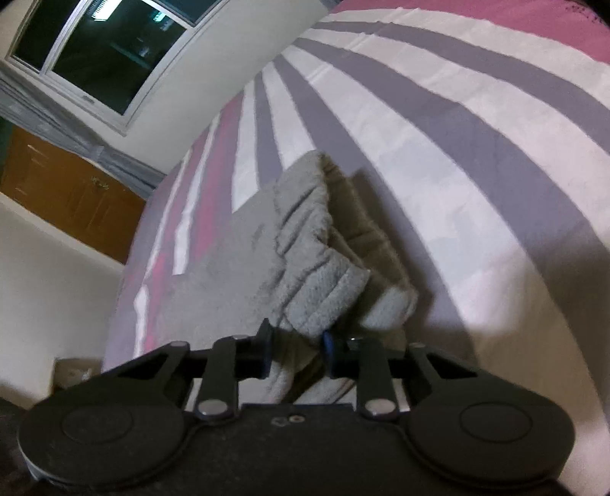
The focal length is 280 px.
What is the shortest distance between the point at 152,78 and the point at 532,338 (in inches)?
82.59

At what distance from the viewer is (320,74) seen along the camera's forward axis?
45.6 centimetres

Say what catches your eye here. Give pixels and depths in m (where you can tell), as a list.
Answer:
- bedsheet (438, 126): 0.206 m
- wooden door (68, 187): 1.676 m
- sweatpants (316, 267)
- dark window (111, 41)

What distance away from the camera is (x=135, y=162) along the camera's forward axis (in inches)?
66.42

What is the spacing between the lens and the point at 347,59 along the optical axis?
0.41m

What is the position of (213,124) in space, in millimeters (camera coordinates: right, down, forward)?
(-347, -528, 1007)

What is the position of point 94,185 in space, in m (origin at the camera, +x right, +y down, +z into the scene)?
(-1.626, -0.570, 1.761)

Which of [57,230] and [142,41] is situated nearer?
[142,41]

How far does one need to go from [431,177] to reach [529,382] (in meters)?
0.15

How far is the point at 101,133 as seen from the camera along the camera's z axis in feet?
4.98

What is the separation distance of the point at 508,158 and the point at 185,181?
2.854 ft

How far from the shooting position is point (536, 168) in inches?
5.10

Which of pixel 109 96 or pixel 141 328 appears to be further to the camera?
pixel 109 96

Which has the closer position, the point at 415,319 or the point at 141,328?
the point at 415,319

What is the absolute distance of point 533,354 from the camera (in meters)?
0.10

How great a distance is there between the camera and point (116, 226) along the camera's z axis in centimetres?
209.0

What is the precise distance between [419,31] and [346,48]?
18.5 cm

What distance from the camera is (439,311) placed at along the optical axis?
0.483ft
